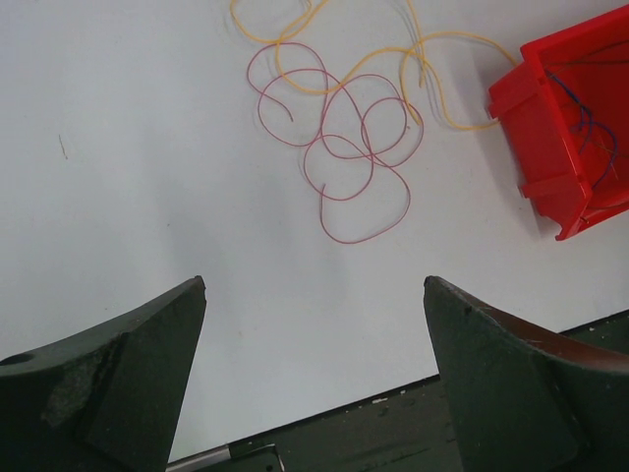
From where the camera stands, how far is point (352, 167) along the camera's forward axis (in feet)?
1.267

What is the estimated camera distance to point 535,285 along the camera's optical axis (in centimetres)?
39.9

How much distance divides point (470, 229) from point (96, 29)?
16.48 inches

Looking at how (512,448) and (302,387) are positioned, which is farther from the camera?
(302,387)

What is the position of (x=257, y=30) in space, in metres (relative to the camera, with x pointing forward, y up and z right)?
(0.382, 0.208, -0.061)

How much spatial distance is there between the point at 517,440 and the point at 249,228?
317mm

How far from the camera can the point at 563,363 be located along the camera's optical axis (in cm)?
6.6

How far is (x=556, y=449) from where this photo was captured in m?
0.070

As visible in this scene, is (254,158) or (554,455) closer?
(554,455)

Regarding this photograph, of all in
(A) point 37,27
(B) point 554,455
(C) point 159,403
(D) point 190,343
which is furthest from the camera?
(A) point 37,27

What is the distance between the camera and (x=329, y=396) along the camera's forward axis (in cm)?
37.3

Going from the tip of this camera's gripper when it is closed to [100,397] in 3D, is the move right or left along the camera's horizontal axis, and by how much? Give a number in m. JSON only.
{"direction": "left", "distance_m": 0.042}

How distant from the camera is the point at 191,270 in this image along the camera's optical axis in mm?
366

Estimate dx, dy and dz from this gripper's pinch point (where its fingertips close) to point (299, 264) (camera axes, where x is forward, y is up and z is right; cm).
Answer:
(22.7, -0.7, -1.6)

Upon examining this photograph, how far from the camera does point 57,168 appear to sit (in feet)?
1.174

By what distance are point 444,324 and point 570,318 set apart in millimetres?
361

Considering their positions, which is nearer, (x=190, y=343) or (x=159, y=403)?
(x=159, y=403)

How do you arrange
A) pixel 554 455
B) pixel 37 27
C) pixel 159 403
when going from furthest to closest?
pixel 37 27
pixel 159 403
pixel 554 455

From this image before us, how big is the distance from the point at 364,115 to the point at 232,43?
5.87 inches

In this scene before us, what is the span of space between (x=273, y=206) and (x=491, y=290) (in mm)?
239

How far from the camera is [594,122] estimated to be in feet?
1.313

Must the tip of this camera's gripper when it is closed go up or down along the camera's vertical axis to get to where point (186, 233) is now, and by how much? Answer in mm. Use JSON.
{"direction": "up", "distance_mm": 23}

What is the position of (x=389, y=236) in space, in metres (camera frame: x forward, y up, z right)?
(0.387, 0.003, 0.072)

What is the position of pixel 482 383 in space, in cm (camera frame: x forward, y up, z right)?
(9.8, -3.7, 4.2)

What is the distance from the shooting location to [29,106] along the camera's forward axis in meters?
0.358

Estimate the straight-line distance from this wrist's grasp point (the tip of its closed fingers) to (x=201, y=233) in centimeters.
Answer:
24.6

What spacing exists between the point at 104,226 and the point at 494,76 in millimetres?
424
